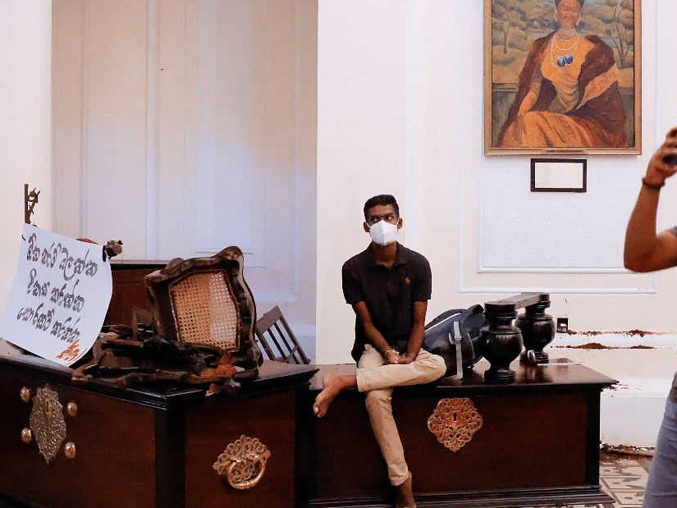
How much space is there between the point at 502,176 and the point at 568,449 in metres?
2.04

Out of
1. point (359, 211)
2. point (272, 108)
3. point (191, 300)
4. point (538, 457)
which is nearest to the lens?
point (191, 300)

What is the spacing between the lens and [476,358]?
4.30 metres

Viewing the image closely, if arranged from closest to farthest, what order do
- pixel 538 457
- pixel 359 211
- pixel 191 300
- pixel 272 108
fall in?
1. pixel 191 300
2. pixel 538 457
3. pixel 359 211
4. pixel 272 108

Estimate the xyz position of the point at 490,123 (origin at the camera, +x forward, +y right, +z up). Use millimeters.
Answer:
(5381, 1030, 885)

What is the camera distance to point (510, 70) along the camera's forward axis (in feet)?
17.7

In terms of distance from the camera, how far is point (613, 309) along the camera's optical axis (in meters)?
5.43

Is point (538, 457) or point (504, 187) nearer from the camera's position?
point (538, 457)

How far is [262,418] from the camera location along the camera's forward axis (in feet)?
11.4

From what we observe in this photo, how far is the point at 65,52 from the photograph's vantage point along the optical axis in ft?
24.1

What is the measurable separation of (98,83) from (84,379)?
458 centimetres

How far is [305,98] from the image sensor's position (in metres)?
7.10

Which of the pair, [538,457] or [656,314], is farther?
[656,314]

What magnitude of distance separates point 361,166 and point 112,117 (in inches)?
119

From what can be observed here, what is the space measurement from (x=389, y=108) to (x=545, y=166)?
1.15 meters

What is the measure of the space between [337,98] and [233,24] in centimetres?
231

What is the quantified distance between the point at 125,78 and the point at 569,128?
403cm

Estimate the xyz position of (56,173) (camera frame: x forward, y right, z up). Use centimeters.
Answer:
(734, -255, 73)

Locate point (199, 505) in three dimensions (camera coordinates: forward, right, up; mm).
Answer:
(3252, -560, -1017)

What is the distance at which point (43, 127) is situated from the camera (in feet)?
17.8

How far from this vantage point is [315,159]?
720 cm

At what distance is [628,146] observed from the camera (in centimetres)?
538

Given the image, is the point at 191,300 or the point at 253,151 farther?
the point at 253,151
